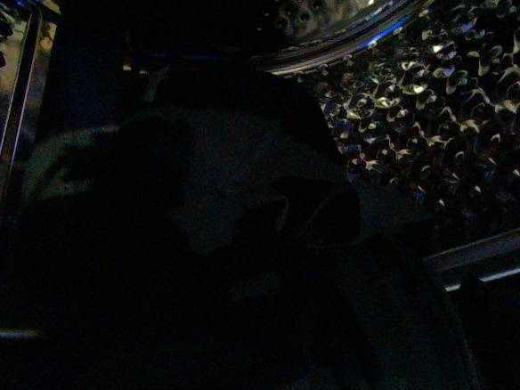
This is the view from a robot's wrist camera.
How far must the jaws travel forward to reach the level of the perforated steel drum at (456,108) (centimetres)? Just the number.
25.3
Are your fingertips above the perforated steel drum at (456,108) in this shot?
no
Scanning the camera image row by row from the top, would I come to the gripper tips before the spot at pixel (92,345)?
yes
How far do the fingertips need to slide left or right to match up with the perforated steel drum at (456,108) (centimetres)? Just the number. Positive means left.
-15.5
